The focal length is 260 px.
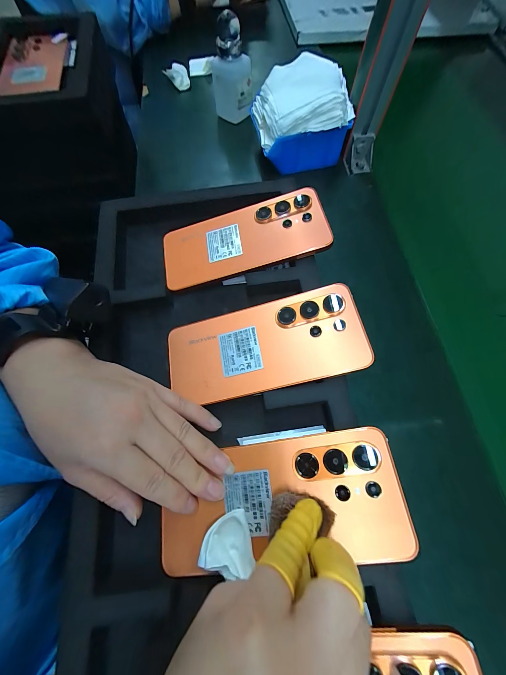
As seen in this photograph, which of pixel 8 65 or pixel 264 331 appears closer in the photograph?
pixel 264 331

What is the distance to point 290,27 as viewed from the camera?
2.140 feet

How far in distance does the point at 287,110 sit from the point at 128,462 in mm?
454

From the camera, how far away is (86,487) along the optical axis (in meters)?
0.180

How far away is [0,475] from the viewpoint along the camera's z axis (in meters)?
0.156

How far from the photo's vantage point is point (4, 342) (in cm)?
18.8

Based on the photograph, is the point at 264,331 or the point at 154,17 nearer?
the point at 264,331

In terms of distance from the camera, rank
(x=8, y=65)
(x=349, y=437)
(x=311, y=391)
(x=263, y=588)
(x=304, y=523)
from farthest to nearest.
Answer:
(x=8, y=65) > (x=311, y=391) > (x=349, y=437) > (x=304, y=523) > (x=263, y=588)

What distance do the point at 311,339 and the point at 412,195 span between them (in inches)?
44.42

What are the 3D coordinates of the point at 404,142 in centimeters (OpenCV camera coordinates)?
(50.7, -65.2, 88.0)

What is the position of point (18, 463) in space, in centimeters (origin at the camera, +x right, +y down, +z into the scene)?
(-14.5, 7.8, 16.5)

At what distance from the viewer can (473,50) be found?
655mm

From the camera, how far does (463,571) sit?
25.0 cm

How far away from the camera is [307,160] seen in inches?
16.15

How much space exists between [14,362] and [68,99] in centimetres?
32.8

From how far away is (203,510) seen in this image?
0.200 meters

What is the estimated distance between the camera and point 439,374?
1.091ft

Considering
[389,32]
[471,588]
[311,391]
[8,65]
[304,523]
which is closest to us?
[304,523]

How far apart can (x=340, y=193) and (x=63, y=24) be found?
478mm

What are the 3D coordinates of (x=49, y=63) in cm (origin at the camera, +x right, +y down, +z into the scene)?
(-28.9, -38.9, 37.6)

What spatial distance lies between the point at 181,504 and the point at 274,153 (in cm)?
45.2

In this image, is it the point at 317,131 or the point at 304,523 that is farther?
the point at 317,131

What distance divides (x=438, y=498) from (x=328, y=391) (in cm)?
18.2
